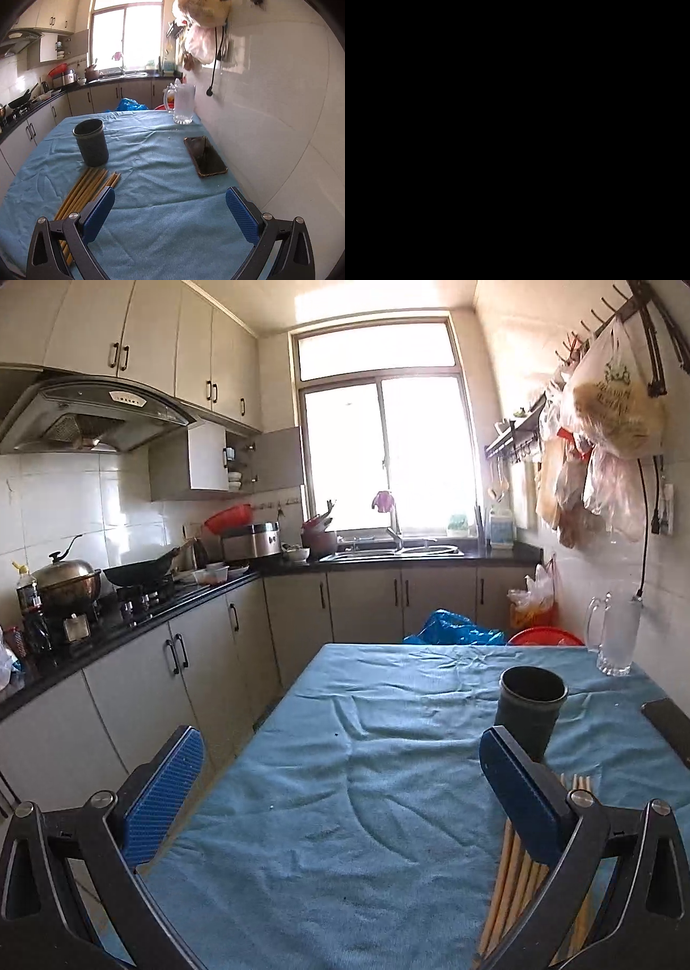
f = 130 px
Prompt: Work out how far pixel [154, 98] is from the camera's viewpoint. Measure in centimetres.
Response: 146.8 centimeters

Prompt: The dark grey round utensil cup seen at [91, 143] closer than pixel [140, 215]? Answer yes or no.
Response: no

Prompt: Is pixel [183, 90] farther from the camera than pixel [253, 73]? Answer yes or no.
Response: yes

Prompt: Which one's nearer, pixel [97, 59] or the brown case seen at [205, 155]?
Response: the brown case seen at [205, 155]

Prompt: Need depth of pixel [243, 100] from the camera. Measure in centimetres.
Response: 43.2 centimeters

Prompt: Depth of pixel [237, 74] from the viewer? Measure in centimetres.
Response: 44.7 centimeters

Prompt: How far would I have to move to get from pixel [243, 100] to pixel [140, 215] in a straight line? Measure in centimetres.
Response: 48.5 centimeters

